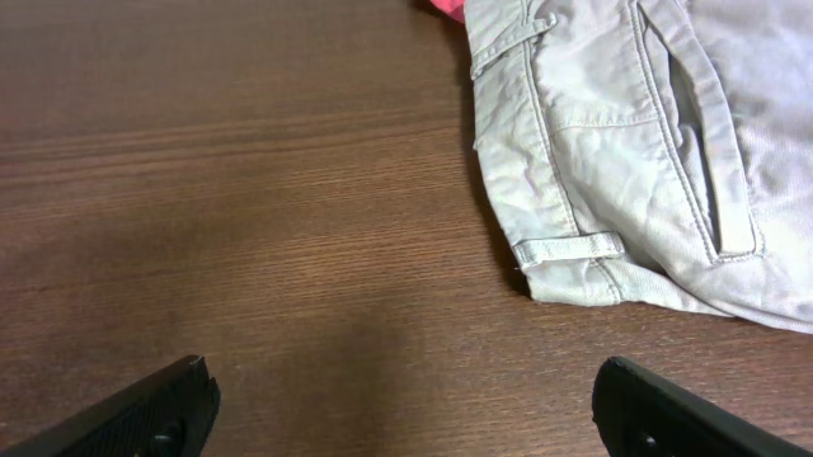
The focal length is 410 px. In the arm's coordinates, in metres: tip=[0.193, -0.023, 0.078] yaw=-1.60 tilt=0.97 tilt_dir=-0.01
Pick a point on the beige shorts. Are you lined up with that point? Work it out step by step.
Beige shorts: pixel (610, 140)
Going straight down, the gripper lands at: (408, 420)
Error right in the picture: about 0.096 m
Error up in the picture: about 0.117 m
Picture right, in the arm's axes = (cos(yaw), sin(yaw)) = (cos(-1.60), sin(-1.60)) = (-0.029, -1.000)
Picture up, in the arm's axes = (-sin(yaw), cos(yaw)) = (1.000, -0.029)
Move = error right * picture right + error up * picture up = 0.096 * (-0.029, -1.000) + 0.117 * (1.000, -0.029) = (0.114, -0.099) m
Target = tip + move = (0.193, -0.023) + (0.114, -0.099) = (0.307, -0.122) m
Length of the move = sqrt(0.114^2 + (-0.099)^2) = 0.151 m
Lined up (within 0.02 m)? 0.151 >= 0.02, so no
